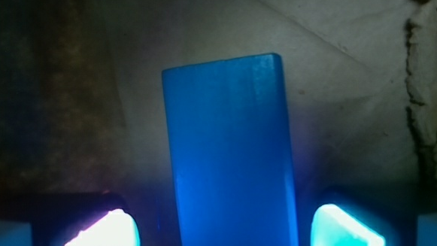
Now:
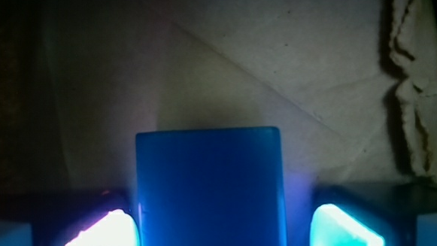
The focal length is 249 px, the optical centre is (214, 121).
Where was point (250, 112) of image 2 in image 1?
[276, 46]
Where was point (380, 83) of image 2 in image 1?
[406, 11]
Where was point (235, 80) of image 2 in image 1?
[261, 17]
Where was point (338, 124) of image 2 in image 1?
[361, 54]
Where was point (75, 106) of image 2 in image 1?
[127, 50]
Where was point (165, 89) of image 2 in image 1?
[199, 30]
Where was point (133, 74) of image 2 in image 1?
[173, 18]
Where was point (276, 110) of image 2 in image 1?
[300, 43]
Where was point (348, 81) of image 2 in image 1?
[373, 11]
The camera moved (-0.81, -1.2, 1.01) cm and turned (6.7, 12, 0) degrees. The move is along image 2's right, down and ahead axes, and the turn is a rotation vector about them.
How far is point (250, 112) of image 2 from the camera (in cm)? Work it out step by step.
Same point in image 1: (276, 46)
Lens distortion: small
Corrected for the turn = (276, 46) rotated by (-6.7, -12, 0) degrees = (222, 79)
Parallax in y = 79 - 112 = -33 px
Pixels from centre = 79 - 121 = -42 px
Depth = (focal length * move down - pixels from centre * move ahead) / parallax = (249 * (-1.2) - (-42) * 1.01) / (-33) = (-298.8 - (-42.42)) / (-33) = -256.38 / (-33) = 7.8 cm
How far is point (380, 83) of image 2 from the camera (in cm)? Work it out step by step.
Same point in image 1: (406, 11)
Lens distortion: too large to triangulate
Depth by eye: about 7.0 cm
